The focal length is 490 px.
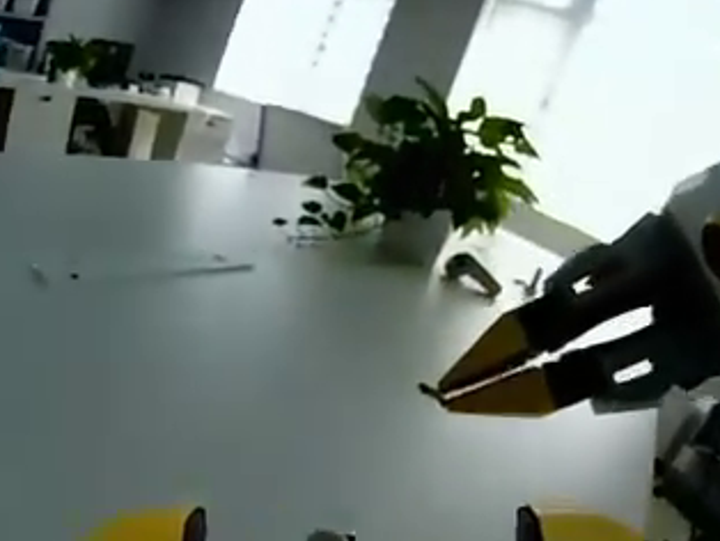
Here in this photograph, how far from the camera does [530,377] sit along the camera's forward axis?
19.2 cm

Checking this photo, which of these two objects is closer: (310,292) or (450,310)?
(310,292)

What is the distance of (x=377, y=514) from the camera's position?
302 mm

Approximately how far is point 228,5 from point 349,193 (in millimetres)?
4043

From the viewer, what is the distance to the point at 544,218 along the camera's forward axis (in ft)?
7.979

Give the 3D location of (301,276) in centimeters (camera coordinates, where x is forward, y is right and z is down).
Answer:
(68.3, -8.2, 0.8)

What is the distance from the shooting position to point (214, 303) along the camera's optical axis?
51.6cm

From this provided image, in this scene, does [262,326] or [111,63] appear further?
[111,63]

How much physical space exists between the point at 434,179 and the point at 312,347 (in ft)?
1.669

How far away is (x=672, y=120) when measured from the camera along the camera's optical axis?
1.989 m

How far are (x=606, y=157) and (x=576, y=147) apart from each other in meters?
0.169

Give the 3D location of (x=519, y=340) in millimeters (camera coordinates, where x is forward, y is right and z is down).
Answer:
(200, 69, 29)

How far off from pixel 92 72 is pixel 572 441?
12.218 feet

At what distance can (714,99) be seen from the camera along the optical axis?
6.047ft

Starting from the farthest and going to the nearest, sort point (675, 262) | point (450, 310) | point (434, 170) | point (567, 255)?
point (567, 255), point (434, 170), point (450, 310), point (675, 262)

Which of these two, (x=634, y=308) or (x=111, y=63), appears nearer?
(x=634, y=308)

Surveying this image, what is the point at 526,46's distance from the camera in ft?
8.001

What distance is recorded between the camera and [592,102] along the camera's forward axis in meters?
2.243

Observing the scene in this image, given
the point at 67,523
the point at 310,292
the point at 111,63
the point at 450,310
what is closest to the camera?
the point at 67,523

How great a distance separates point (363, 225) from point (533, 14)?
2.125 m

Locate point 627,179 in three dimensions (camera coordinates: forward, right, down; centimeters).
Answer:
(216.2, 134.1, -47.1)

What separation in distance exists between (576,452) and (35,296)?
57.6cm

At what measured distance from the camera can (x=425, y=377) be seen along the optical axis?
20.52 inches
